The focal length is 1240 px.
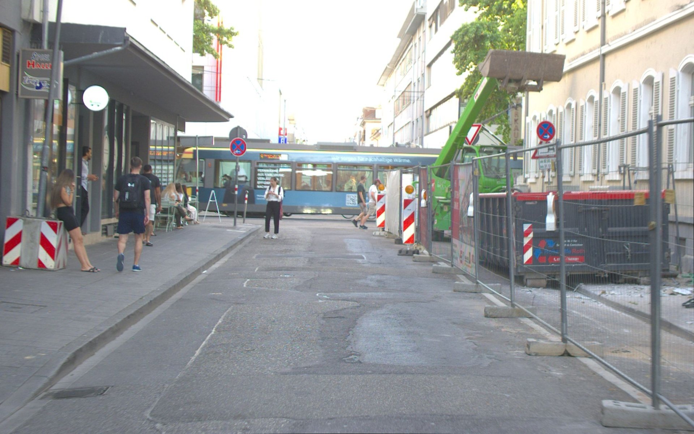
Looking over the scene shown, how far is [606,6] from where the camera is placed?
106ft

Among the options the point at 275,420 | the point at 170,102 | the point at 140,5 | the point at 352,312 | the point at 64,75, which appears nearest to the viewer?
the point at 275,420

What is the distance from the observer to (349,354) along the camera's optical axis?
1127 cm

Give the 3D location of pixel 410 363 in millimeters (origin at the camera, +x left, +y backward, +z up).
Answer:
(-576, -10934, -1325)

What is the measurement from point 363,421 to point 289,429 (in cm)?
49

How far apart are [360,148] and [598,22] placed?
23.2 metres

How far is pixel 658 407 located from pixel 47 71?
13.0 m

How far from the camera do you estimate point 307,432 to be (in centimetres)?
783

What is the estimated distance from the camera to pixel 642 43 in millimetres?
27742

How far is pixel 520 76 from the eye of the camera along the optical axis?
110ft

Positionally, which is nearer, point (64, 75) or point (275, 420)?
point (275, 420)

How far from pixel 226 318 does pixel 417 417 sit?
6.31 metres

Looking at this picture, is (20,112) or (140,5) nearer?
(20,112)

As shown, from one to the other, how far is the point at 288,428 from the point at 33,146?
12.9 meters

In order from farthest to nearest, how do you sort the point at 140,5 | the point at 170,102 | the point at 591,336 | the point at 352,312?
the point at 170,102
the point at 140,5
the point at 352,312
the point at 591,336

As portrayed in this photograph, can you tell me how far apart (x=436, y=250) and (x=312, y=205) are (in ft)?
83.9

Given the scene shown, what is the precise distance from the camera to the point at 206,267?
2148 cm

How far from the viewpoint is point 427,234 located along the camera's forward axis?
92.3 feet

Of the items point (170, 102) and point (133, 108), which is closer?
point (133, 108)

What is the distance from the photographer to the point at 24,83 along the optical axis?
19.2 metres

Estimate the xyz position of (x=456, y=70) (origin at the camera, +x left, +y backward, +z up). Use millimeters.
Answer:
(-6443, -71288, 8110)

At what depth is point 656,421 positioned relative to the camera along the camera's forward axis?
26.4 ft

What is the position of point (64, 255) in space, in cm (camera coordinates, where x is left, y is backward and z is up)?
(423, -1870, -64)
